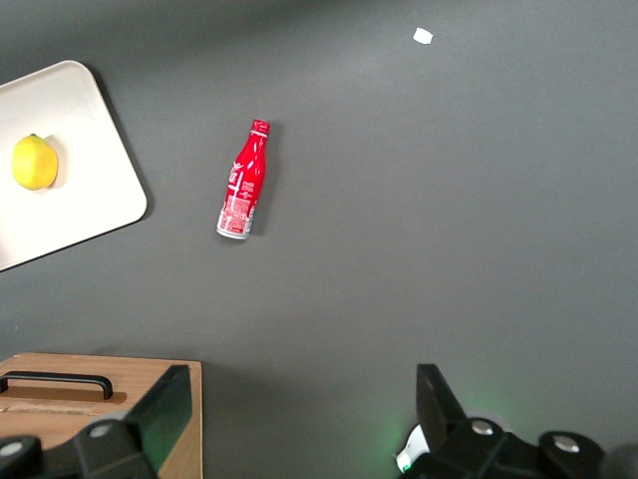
Input: Which horizontal direction in the frame leads the tray near (96, 197) to the bottle?
a: right
b: left
Output: a
Input: Is the bottle too wide to grasp if the fingers open to 0.03 m?
a: Yes
b: No
Output: a
